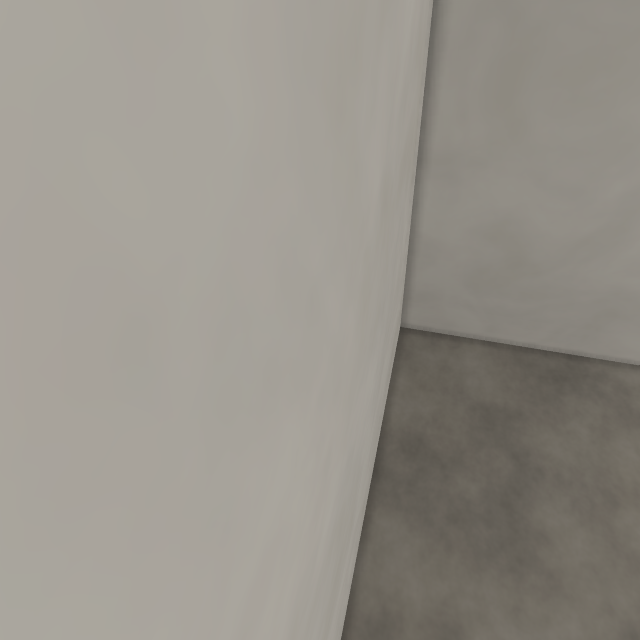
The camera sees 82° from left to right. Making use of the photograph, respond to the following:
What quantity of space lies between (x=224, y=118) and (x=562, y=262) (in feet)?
4.548

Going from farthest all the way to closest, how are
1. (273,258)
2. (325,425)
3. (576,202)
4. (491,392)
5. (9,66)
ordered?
(491,392), (576,202), (325,425), (273,258), (9,66)

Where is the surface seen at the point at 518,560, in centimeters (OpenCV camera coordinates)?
(68.3, 82.7, 125.8)

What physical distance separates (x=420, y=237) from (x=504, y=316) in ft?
1.820

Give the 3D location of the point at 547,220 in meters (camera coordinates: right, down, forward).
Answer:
(0.685, -0.300, 1.101)

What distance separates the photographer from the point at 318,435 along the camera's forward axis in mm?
343

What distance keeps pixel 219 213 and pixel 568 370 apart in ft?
6.093

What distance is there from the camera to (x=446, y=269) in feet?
4.566

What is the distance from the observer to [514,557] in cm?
126.4

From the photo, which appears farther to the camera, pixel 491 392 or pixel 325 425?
pixel 491 392

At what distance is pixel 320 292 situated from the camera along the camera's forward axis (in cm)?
26.9

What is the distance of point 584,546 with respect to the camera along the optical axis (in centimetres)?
125.5

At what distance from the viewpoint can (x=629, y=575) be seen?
1.199 m

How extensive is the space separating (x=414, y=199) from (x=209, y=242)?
1154mm

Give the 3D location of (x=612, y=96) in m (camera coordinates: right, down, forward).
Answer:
(0.643, -0.491, 0.803)

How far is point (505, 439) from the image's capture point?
57.95 inches

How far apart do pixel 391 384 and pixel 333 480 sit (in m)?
1.220

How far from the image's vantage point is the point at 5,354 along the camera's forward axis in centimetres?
6.7

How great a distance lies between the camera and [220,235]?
0.422ft

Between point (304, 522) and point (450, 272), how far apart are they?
123.1 centimetres

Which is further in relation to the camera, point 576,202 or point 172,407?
point 576,202

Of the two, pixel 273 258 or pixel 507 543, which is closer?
pixel 273 258

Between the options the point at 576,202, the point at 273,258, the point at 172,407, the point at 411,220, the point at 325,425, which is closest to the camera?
the point at 172,407
